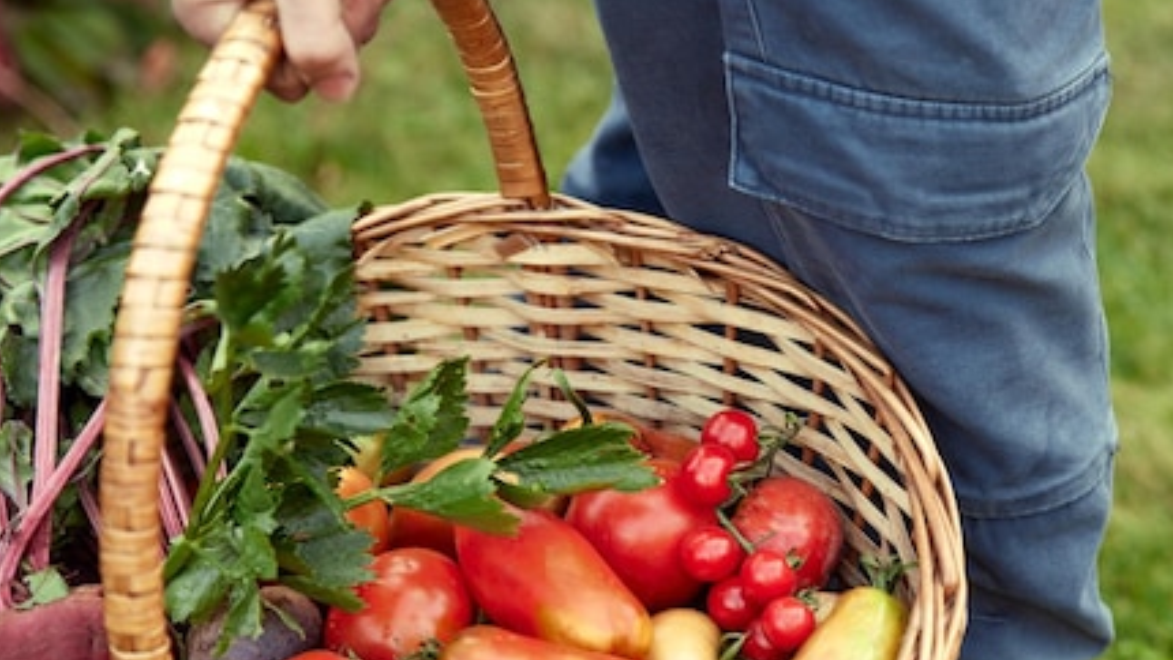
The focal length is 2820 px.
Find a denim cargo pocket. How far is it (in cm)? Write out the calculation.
Location: (909, 154)
Endpoints: (732, 143), (1084, 162)
Apparent size = √((1084 - 732)² + (162 - 143)²) = 353 px
True size ≈ 15.0 cm
Depth = focal length × true size / apparent size = 2820 × 15.0 / 353 = 119.8 cm
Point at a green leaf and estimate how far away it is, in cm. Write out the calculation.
Location: (579, 462)
Endpoints: (500, 467), (645, 459)
Apparent size = √((645 - 500)² + (467 - 459)²) = 145 px
True size ≈ 6.6 cm
Depth = focal length × true size / apparent size = 2820 × 6.6 / 145 = 128.4 cm
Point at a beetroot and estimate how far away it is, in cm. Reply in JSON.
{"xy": [244, 658], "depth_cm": 121.9}
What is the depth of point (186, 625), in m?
1.237
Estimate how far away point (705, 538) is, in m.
1.315
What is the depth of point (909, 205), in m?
1.205
